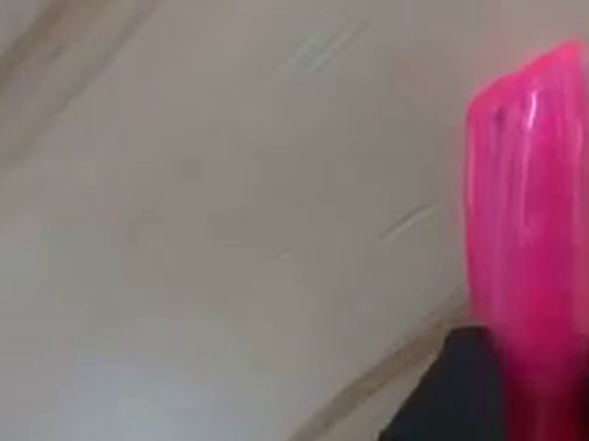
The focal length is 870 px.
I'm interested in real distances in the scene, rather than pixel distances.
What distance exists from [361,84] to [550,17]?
22 mm

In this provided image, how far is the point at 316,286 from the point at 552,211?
0.031 meters

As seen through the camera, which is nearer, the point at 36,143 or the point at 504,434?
the point at 504,434

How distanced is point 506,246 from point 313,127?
0.026m

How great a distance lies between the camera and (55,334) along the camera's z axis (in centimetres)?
11.2

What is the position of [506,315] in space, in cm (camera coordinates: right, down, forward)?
(2.3, 1.1, 9.4)

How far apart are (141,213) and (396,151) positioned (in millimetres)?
31

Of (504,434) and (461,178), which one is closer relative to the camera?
(504,434)

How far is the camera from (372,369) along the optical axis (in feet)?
0.354

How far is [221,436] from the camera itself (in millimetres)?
113

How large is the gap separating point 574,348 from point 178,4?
2.27 inches

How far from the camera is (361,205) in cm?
10.2

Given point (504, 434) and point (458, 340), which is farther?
point (458, 340)

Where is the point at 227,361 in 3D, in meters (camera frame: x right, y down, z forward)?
(-0.008, 0.017, 0.110)

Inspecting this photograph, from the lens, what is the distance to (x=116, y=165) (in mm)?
105

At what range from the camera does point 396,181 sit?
101 millimetres

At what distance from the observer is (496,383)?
0.289 feet

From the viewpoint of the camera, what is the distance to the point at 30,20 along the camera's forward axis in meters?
0.102

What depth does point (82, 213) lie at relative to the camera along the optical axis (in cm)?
10.8

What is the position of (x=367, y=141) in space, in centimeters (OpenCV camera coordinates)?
(0.9, -0.9, 10.0)
